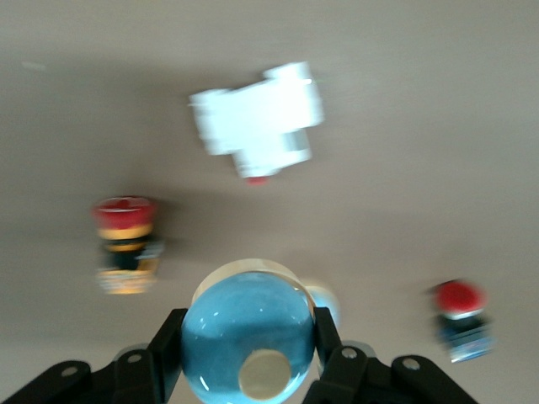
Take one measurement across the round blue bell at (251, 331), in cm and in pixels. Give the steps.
Actual size ~ 5.5 cm
Opposite edges: (181, 331), (314, 331)
Size in pixels = 314 - 181 = 133 px
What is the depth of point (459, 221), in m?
0.304
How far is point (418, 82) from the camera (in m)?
0.258
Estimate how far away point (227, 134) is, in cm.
22.6
